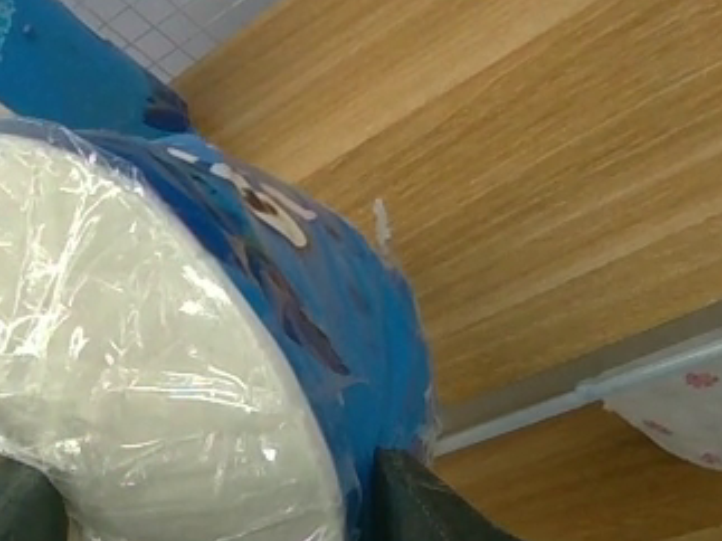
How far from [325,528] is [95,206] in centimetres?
4.9

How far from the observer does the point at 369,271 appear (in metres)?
0.169

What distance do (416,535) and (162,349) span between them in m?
0.038

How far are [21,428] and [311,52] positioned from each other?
22.0cm

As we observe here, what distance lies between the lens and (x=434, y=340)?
0.227 m

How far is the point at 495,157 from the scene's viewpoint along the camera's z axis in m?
0.244

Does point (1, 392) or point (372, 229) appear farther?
point (372, 229)

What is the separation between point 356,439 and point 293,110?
0.195m

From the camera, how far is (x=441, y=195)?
0.249m

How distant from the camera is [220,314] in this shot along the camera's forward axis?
117 mm

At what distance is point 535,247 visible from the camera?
0.222 meters

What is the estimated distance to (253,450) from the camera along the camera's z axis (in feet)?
0.386

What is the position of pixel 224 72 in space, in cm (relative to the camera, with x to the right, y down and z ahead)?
(-5.0, -7.0, 34.8)

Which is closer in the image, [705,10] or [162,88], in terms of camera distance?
[705,10]

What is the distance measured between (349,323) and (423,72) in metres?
0.147

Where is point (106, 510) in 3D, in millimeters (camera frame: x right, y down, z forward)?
(-33, 31, 120)

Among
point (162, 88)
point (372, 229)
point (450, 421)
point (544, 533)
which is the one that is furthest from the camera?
point (544, 533)

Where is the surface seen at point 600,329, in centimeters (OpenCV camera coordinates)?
(4.7, 1.2, 20.2)

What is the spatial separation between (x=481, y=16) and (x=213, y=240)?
0.172 metres

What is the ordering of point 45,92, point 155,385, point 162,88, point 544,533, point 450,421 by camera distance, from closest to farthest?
point 155,385 < point 450,421 < point 45,92 < point 162,88 < point 544,533

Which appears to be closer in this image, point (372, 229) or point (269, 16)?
point (372, 229)

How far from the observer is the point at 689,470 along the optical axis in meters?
0.349

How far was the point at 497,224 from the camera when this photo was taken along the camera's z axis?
23.2cm
